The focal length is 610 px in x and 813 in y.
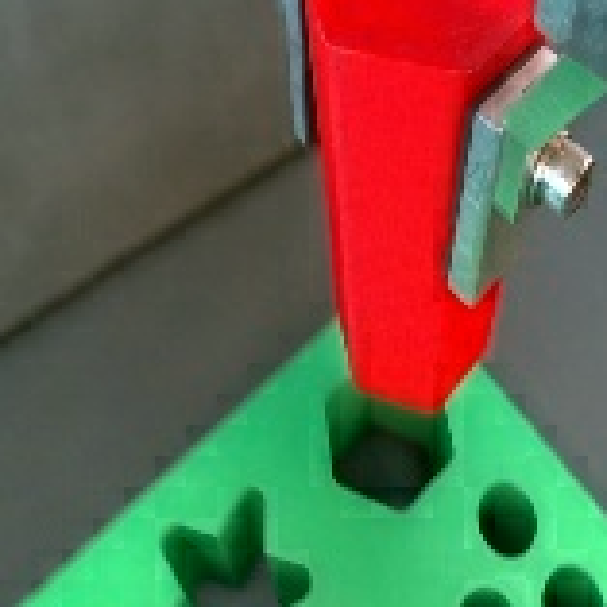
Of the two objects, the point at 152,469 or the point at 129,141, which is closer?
the point at 152,469

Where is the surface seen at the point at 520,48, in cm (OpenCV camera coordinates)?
(4.2, -3.7, 11.3)

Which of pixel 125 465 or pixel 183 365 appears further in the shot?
pixel 183 365

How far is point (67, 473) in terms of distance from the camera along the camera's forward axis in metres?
0.29

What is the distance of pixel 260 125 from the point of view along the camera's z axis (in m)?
0.37

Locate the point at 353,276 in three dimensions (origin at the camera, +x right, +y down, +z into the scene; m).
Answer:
(0.013, -0.005, 0.154)

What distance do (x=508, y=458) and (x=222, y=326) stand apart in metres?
0.16

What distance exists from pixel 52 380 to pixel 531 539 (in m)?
0.24

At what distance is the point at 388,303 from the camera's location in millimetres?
157

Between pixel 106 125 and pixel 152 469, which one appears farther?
pixel 106 125

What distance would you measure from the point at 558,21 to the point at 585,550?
16.3 cm

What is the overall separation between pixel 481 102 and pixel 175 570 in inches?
7.08

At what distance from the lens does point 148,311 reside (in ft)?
1.09

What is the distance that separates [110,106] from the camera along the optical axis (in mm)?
334

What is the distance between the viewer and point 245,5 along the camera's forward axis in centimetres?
35.4

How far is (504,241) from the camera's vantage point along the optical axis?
130 mm

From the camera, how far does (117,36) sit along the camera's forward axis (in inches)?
13.00

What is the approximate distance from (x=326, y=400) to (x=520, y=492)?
0.262 ft

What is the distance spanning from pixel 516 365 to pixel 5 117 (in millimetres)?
273

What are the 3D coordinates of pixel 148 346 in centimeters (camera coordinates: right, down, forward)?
(-8.0, 1.7, 32.4)

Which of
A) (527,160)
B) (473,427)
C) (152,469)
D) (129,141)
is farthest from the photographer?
(129,141)

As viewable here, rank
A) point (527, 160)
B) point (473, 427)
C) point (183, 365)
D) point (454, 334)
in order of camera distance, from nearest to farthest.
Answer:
point (527, 160) < point (454, 334) < point (473, 427) < point (183, 365)

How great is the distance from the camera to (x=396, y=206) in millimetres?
134
